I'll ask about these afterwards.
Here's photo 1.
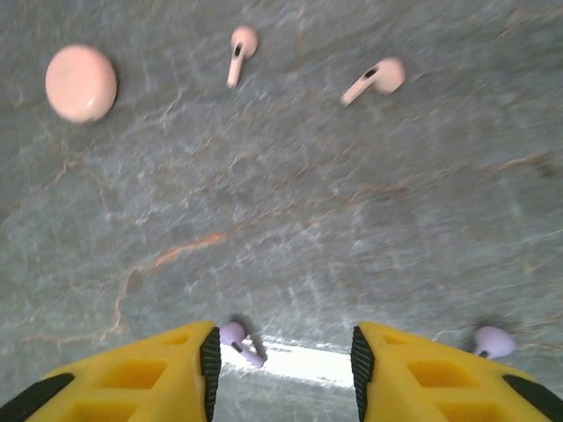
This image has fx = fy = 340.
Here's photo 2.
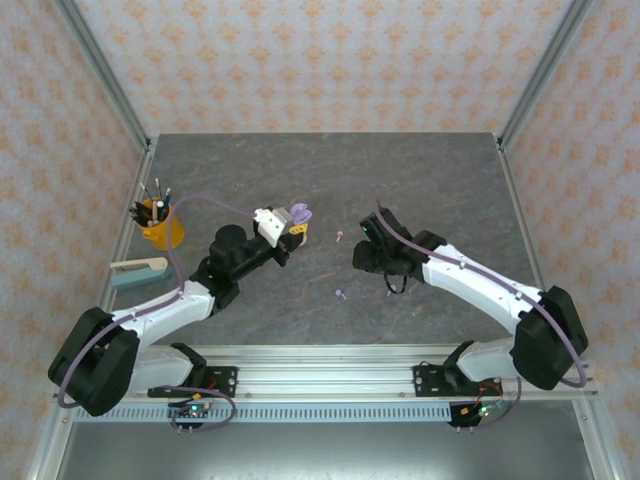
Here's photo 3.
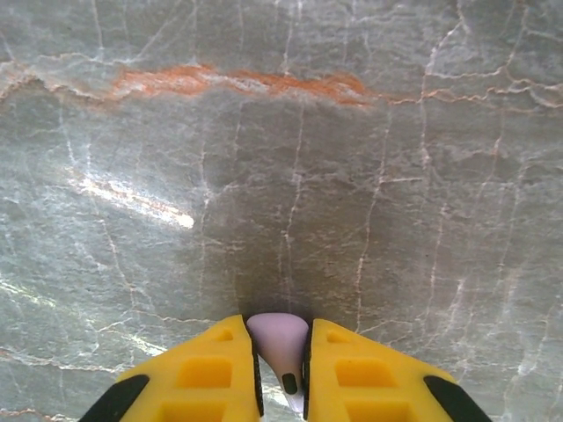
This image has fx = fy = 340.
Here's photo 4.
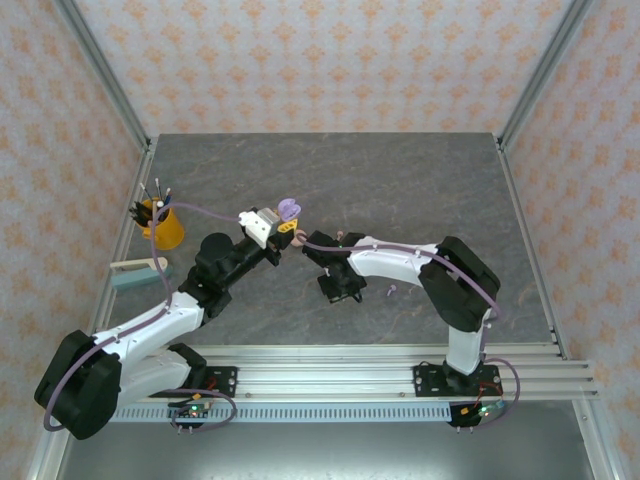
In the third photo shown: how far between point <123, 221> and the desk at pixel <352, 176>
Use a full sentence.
The distance from point <123, 221> to the desk at pixel <352, 176> is 5.6cm.

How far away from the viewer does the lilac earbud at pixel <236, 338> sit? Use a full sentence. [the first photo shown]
Seen from the camera, the lilac earbud at pixel <236, 338> lies at a depth of 20.2cm.

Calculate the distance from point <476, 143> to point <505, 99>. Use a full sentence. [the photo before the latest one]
The estimated distance from point <505, 99> to point <476, 143> is 1.0cm.

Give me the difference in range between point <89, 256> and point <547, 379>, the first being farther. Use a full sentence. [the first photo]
Depth-wise, point <89, 256> exceeds point <547, 379> by 7.9cm.

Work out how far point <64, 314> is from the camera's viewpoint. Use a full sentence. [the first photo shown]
The estimated depth of point <64, 314> from the camera is 25.2cm.

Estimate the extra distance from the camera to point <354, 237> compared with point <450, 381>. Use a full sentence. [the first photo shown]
The front-to-back separation from point <450, 381> back to point <354, 237> is 12.2cm.

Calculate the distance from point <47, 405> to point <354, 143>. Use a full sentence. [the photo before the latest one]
The distance from point <47, 405> to point <354, 143> is 12.1cm.

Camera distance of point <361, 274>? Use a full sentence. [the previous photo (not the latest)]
From the lens, point <361, 274> is about 8.7cm away.

